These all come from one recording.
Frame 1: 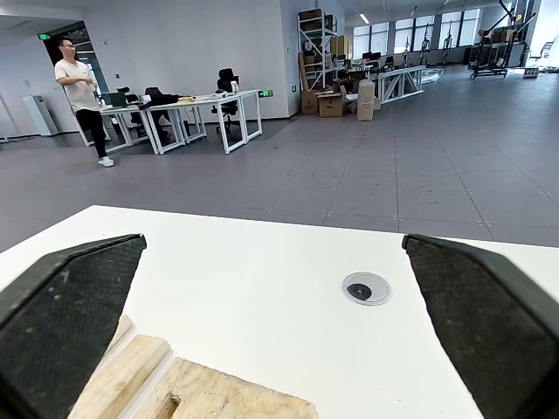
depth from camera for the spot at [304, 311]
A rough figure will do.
312 mm

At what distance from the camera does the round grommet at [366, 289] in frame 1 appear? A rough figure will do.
332 mm

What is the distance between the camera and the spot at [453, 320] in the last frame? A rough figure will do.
70 mm

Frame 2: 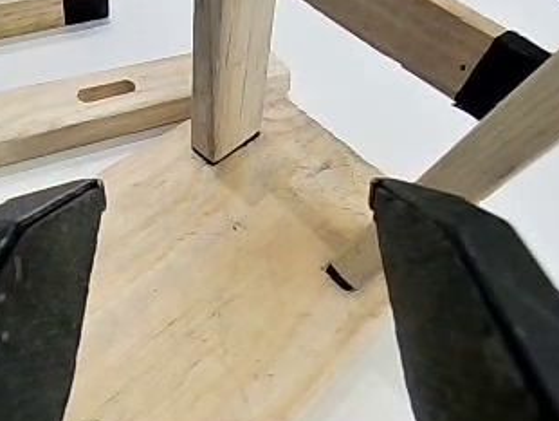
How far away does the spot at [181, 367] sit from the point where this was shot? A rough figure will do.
214 mm

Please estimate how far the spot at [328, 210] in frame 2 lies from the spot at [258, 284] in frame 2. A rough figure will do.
56 mm

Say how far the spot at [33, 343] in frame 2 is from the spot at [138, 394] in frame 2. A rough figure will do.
147 mm

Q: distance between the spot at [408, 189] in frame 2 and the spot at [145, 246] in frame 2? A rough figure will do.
181 mm

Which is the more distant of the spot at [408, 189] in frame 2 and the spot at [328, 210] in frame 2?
The spot at [328, 210] in frame 2

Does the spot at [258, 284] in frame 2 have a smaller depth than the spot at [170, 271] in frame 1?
Yes

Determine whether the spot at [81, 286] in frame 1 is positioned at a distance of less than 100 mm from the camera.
Yes

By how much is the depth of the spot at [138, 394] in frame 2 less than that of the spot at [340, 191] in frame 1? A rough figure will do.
2006 mm

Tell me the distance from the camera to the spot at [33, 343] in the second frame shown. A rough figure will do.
70 mm

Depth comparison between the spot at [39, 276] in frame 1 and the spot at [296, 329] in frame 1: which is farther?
The spot at [296, 329] in frame 1

